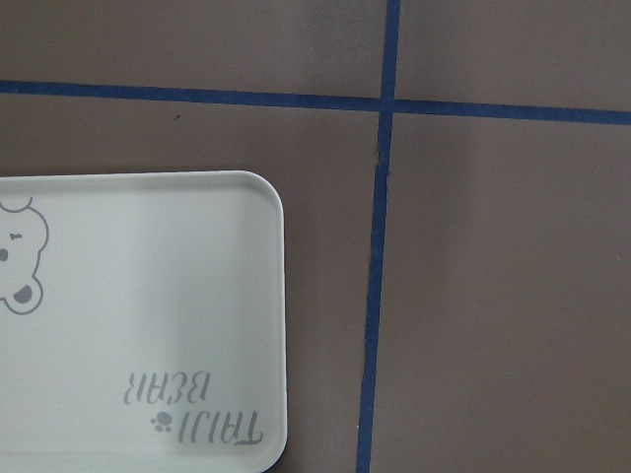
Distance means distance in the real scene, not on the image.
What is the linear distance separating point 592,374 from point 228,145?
31.9 cm

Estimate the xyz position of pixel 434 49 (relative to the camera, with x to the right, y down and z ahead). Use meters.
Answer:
(0.089, -0.140, 0.345)

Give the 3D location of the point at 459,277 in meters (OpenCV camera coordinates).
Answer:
(0.106, 0.032, 0.339)

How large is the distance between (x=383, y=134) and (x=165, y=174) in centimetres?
16.7

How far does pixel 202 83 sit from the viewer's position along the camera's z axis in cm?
35.0

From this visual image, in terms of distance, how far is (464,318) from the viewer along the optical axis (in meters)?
0.34

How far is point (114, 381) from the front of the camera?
34.4 centimetres

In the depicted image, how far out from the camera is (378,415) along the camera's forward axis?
33.7 centimetres

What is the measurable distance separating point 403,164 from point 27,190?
0.29 m

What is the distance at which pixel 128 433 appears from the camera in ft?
1.12

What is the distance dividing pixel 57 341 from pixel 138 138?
16.7 cm

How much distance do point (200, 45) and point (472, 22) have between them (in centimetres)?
20.8

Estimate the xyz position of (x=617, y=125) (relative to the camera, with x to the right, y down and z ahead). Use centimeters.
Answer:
(22.4, -8.2, 33.8)

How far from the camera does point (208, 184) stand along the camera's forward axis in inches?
13.54

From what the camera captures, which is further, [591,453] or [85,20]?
[85,20]

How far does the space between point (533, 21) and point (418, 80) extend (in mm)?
98

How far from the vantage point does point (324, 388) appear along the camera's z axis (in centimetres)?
33.9

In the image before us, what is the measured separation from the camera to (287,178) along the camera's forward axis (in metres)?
0.34

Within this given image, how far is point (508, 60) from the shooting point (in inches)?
13.49
